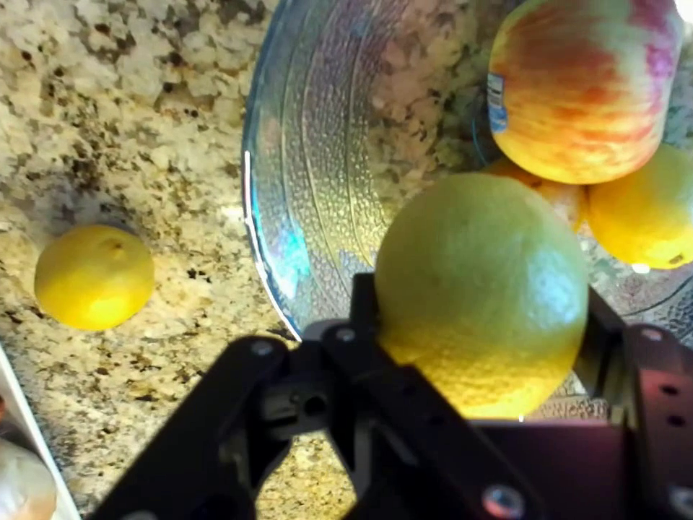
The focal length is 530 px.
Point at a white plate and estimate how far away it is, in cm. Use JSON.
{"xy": [1, 378], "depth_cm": 34.1}
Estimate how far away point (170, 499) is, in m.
0.077
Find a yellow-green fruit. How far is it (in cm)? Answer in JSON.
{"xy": [479, 262], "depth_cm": 12.3}
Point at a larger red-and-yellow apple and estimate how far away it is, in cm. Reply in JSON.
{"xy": [585, 53], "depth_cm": 18.4}
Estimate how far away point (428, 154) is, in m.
0.288
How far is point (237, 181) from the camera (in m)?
0.297
